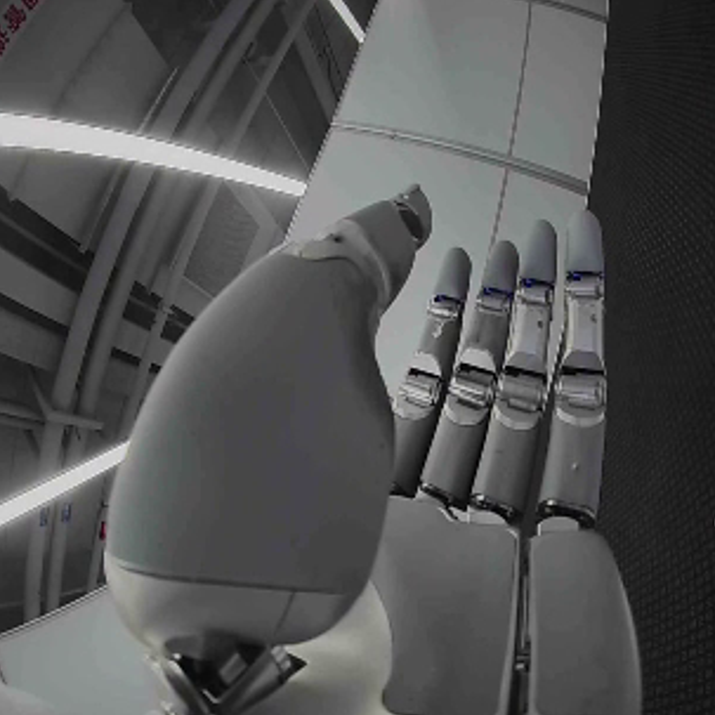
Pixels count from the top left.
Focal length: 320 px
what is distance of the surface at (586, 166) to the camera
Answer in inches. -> 38.5
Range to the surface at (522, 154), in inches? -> 42.4
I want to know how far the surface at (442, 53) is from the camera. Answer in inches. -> 48.7
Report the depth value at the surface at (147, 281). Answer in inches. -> 86.4
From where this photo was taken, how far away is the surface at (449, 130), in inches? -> 46.6
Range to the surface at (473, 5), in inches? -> 47.7
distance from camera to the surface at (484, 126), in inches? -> 44.7
